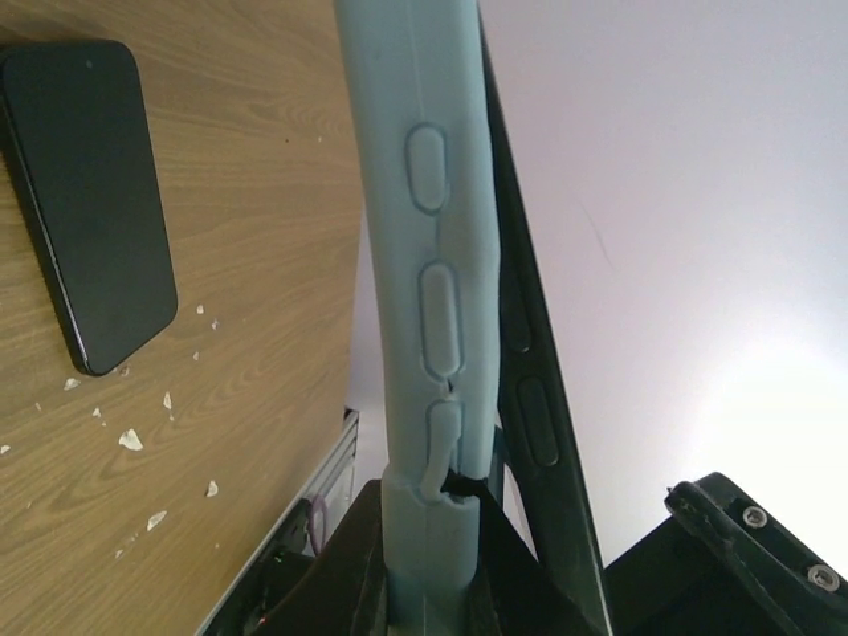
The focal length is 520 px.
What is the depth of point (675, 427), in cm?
72.1
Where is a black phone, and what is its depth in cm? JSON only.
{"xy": [77, 151], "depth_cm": 21.5}
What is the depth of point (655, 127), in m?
0.624
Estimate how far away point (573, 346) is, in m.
0.718
